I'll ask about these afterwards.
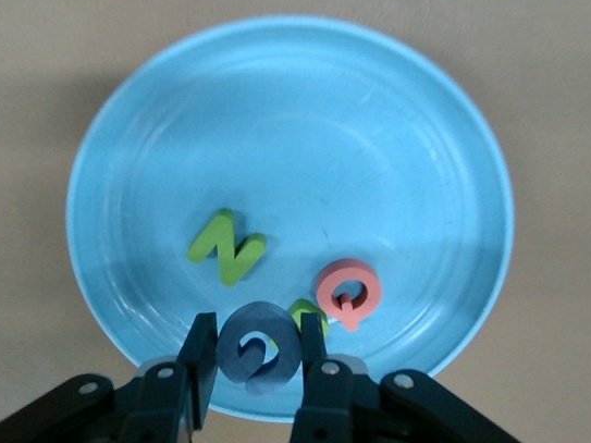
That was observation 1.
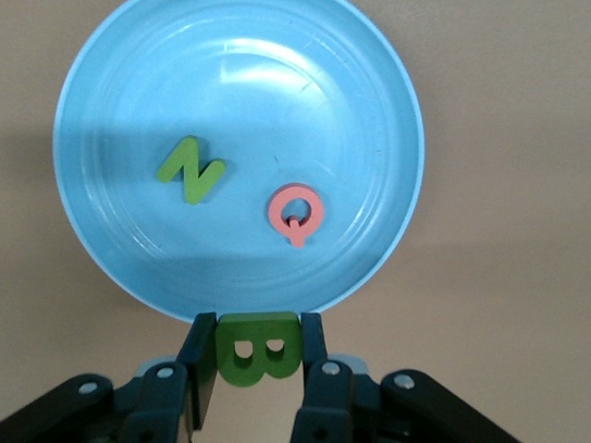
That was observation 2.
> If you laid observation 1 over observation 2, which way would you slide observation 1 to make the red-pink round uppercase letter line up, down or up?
up
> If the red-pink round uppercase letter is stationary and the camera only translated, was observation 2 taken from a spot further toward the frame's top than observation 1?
no
